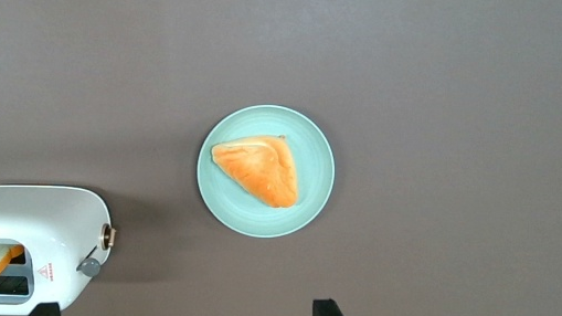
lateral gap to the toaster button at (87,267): 6 in to the left.
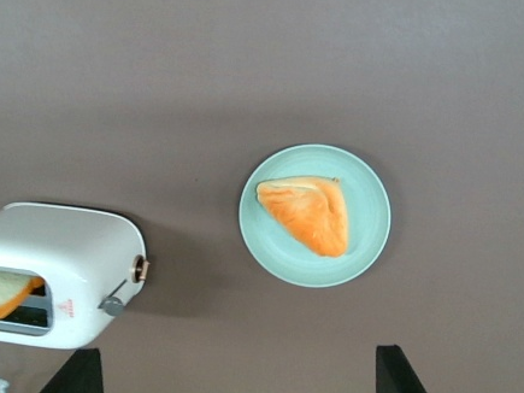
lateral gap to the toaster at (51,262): 10 in to the left.
